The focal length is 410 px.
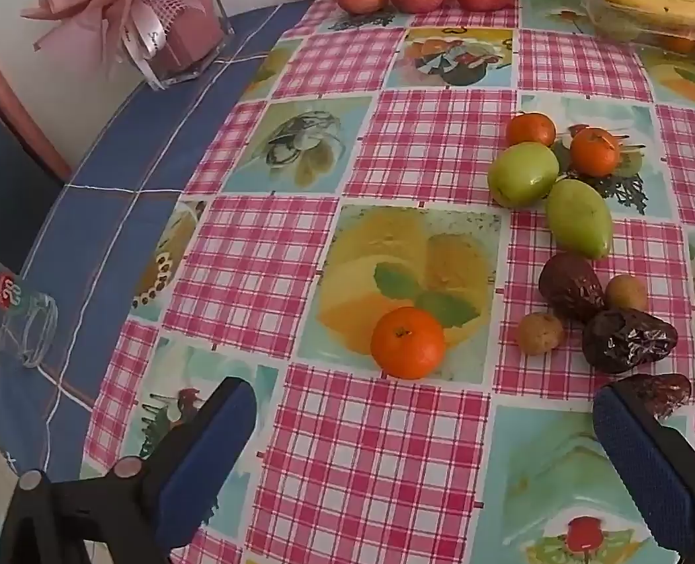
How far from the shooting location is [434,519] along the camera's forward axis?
0.600ft

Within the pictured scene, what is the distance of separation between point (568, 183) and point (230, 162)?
292 mm

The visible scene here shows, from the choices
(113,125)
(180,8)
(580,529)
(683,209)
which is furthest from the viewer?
(113,125)

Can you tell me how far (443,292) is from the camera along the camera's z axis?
24.2 cm

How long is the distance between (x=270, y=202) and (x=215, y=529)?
0.24 metres

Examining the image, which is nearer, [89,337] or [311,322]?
[311,322]

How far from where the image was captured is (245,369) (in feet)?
0.85

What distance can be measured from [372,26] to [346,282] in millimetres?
332

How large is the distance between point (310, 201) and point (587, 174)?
206 millimetres

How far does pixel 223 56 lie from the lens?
0.49 m

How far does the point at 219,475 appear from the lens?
0.09 meters

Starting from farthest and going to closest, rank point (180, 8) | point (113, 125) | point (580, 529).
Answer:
point (113, 125) → point (180, 8) → point (580, 529)

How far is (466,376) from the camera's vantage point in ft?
0.70

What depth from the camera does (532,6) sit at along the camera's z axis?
14.37 inches

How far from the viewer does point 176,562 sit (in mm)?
207

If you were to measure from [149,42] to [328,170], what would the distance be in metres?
0.29

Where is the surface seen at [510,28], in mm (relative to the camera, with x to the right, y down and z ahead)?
(166, -277, 351)

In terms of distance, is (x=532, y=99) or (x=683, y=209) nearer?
(x=683, y=209)

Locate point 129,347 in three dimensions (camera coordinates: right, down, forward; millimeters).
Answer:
(-184, 55, 302)

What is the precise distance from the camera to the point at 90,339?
1.057ft

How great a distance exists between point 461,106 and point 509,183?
0.12 m

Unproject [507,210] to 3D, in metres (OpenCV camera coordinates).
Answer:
(0.106, -0.048, 0.254)
